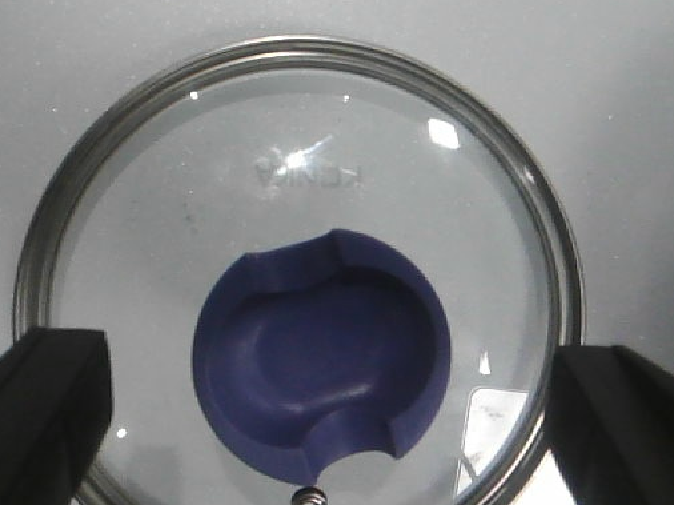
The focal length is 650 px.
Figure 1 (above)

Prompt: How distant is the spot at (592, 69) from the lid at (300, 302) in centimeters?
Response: 13.3

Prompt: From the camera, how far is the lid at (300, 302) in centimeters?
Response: 16.1

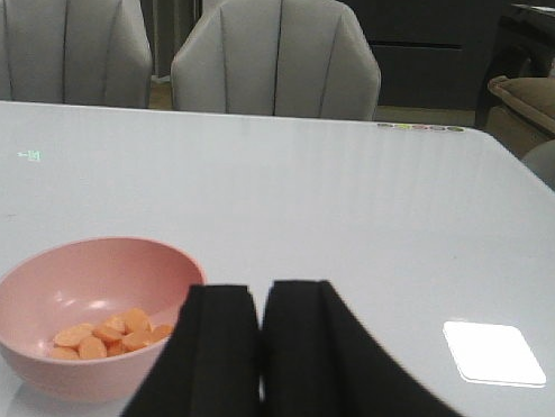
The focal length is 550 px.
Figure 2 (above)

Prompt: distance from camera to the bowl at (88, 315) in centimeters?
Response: 40.3

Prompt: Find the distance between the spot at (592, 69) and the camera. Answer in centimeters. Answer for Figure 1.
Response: 21.8

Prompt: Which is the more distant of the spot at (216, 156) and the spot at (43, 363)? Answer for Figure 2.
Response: spot at (216, 156)

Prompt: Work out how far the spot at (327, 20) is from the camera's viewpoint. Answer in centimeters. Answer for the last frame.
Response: 129.3

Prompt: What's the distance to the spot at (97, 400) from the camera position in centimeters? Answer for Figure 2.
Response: 31.8

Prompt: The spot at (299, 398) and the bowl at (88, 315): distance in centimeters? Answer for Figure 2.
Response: 35.2

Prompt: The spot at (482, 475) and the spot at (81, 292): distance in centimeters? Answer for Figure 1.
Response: 14.4

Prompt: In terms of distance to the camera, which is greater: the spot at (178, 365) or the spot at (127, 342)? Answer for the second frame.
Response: spot at (127, 342)

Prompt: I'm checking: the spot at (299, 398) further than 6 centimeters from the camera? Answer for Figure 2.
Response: Yes.

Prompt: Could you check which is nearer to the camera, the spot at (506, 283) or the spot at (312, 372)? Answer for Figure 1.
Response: spot at (312, 372)

